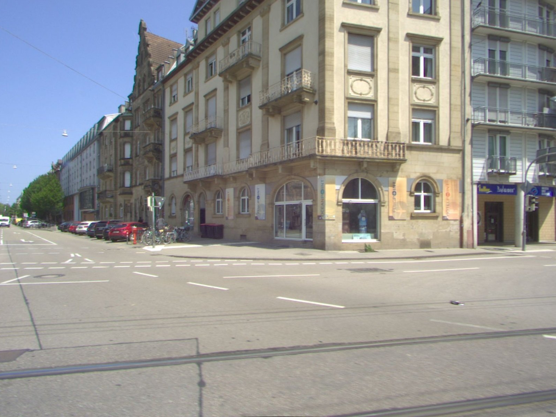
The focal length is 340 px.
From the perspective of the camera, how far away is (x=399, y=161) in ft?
59.8

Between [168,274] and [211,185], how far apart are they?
18.0 meters

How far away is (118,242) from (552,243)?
104 ft

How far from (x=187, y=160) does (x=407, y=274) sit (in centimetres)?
2539

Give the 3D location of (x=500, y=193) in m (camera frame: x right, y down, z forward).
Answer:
(13.76, -0.88, 21.06)

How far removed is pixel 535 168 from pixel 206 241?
21686 millimetres

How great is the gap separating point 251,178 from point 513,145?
54.2 feet

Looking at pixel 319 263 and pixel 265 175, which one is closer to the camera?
pixel 319 263

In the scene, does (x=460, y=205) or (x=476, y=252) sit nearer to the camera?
(x=476, y=252)

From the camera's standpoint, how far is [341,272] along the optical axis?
1091 centimetres

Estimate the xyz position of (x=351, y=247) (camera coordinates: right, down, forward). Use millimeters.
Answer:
(3883, 1971, 17954)

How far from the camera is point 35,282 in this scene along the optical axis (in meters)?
8.50

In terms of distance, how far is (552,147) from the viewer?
73.0 feet

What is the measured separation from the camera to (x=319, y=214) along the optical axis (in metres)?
18.0

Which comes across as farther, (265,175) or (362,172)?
(265,175)

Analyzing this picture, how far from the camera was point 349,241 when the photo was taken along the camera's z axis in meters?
17.9

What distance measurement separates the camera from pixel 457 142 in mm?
19645

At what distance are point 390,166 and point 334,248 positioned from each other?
17.7ft

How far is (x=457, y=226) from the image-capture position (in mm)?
19600

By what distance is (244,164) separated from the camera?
2321 centimetres

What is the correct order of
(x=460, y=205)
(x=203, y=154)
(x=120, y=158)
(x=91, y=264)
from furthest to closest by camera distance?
(x=120, y=158), (x=203, y=154), (x=460, y=205), (x=91, y=264)

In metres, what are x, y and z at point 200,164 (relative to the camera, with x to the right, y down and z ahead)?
(-6.62, -3.63, 29.29)

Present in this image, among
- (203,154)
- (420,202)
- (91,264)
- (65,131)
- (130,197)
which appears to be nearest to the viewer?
(91,264)
